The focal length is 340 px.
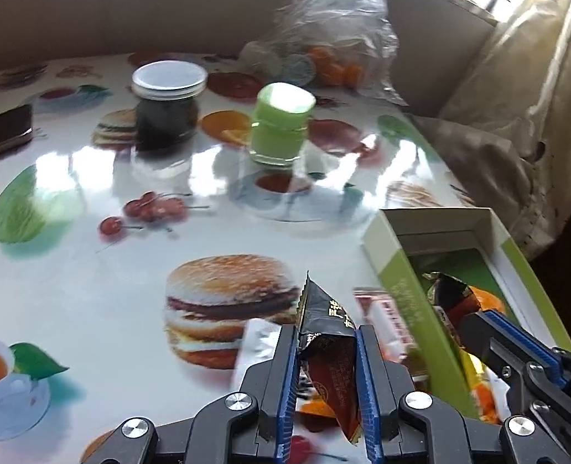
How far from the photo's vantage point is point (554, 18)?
440mm

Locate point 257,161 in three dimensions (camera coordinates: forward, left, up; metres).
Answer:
(0.316, 0.027, 0.067)

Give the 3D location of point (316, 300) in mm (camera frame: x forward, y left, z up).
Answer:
(131, -12, -27)

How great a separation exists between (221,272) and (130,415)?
11.2 centimetres

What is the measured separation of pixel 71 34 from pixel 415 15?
606mm

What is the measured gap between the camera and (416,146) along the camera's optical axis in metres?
0.42

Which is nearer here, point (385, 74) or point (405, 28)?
point (385, 74)

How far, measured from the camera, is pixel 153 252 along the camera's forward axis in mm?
226

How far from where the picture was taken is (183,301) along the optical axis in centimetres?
20.8

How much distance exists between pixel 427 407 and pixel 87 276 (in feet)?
0.70

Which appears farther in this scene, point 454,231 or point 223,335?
point 454,231

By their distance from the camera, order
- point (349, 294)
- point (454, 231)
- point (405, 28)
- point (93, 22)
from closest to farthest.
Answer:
point (349, 294), point (454, 231), point (93, 22), point (405, 28)

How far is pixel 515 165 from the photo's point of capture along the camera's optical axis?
0.55m

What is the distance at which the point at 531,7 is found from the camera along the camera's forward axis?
1.532 ft

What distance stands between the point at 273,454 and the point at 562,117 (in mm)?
713

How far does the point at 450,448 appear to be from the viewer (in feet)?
0.18

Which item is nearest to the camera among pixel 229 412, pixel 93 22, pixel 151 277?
pixel 229 412

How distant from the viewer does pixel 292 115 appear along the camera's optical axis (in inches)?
10.99

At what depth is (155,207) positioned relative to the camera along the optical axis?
0.829 feet

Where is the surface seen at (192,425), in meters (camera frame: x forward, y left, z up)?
(0.070, 0.023, -0.045)

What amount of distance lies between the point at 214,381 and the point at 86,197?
0.582 feet

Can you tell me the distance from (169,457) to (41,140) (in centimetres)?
33.7
